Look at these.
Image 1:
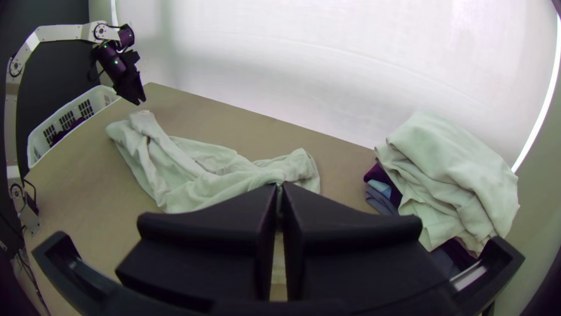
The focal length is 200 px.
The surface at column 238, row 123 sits 510 millimeters from the camera.
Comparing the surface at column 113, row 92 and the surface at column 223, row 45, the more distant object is the surface at column 113, row 92.
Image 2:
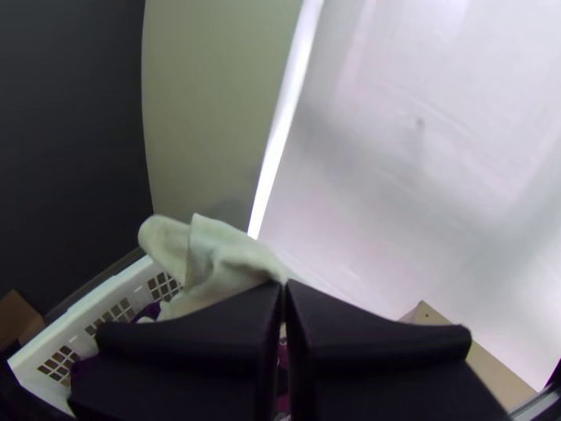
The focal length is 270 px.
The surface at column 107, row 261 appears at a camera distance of 1102 millimeters.
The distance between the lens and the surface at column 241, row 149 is 609 millimeters.
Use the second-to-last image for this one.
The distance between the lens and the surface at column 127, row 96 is 403 millimeters.
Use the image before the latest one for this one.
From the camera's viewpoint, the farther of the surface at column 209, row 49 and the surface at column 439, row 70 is the surface at column 209, row 49.
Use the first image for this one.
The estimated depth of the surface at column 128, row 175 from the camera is 331 millimeters.
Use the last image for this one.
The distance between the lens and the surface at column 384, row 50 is 335 millimeters.
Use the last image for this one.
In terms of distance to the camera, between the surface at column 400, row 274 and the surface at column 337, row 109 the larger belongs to the surface at column 400, row 274.
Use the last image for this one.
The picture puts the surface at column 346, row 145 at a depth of 462 millimeters.
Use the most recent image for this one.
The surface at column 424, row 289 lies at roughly 497 millimeters from the camera.
